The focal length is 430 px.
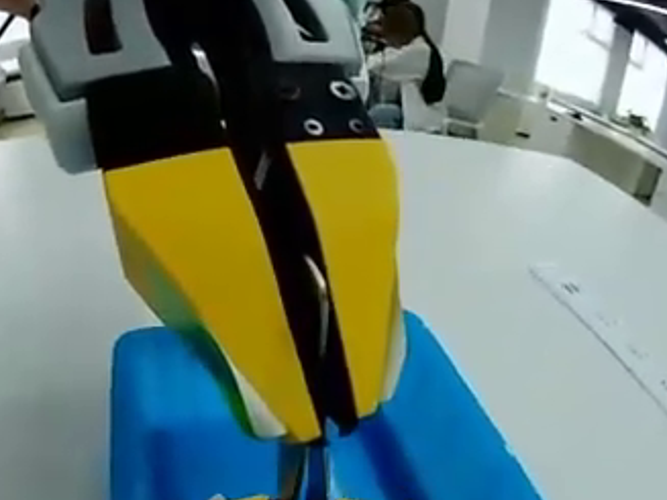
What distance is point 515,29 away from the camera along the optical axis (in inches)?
135.13

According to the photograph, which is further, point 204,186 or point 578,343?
point 578,343

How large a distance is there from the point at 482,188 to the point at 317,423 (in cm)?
53.4

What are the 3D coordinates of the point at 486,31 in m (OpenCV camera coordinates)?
(1.382, -2.001, 3.370)

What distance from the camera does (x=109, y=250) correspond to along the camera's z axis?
0.284 meters

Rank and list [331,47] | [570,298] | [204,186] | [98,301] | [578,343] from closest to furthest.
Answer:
[204,186], [331,47], [98,301], [578,343], [570,298]

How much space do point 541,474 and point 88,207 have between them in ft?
1.282

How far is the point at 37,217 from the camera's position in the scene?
1.031ft

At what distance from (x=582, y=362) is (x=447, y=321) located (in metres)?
0.103

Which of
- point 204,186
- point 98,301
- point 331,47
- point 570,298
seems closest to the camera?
point 204,186

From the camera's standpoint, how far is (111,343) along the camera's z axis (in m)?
0.205

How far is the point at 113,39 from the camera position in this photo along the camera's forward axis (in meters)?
0.072

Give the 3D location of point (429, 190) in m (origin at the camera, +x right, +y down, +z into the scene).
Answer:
(0.111, -0.070, 0.489)

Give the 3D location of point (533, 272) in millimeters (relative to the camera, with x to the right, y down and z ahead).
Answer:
(178, 15, 355)

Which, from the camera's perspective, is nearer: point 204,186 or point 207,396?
point 204,186

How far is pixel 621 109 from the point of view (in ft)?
15.413

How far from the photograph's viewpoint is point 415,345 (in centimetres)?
17.3

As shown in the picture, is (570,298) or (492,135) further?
(492,135)

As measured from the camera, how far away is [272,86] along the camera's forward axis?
8.1 cm

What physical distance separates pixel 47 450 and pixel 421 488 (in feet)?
0.527

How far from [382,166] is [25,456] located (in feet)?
0.594

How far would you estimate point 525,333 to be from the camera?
27.2 centimetres

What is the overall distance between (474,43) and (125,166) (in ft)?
13.576
